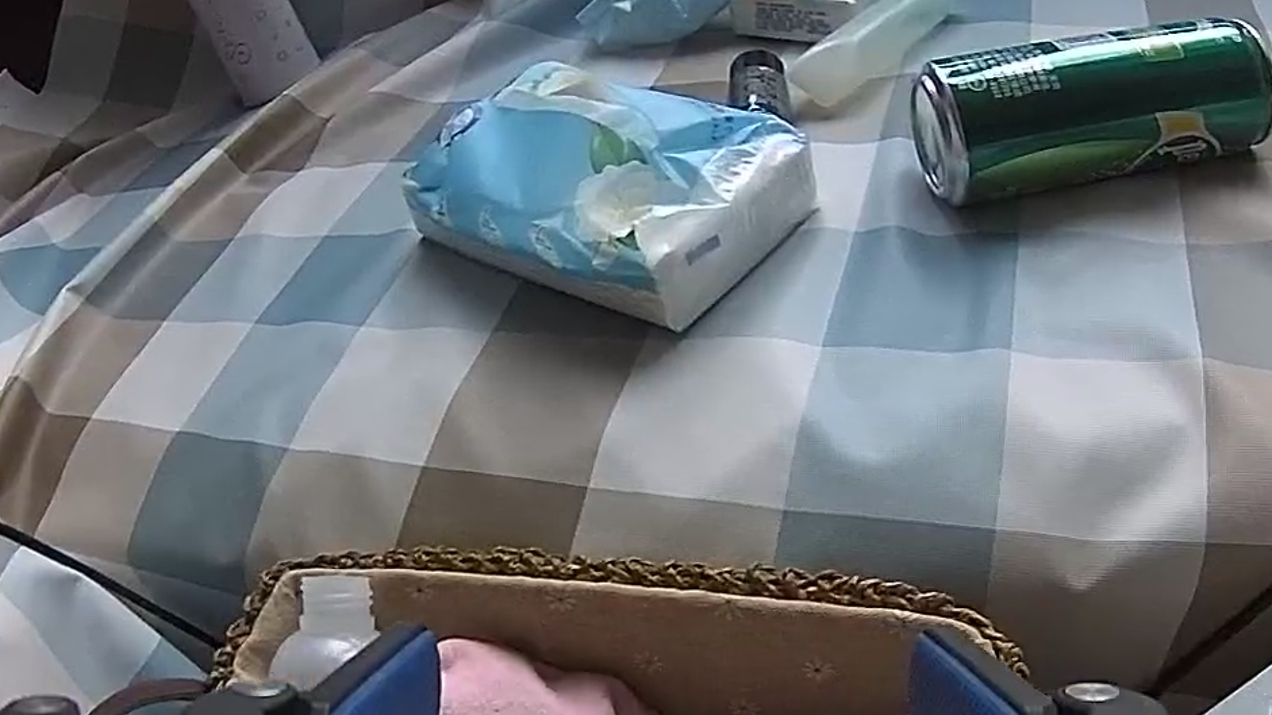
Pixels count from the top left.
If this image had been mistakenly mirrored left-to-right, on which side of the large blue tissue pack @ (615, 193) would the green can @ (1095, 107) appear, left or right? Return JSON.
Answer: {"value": "left"}
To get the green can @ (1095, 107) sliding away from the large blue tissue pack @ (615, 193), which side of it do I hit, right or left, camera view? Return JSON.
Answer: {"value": "left"}
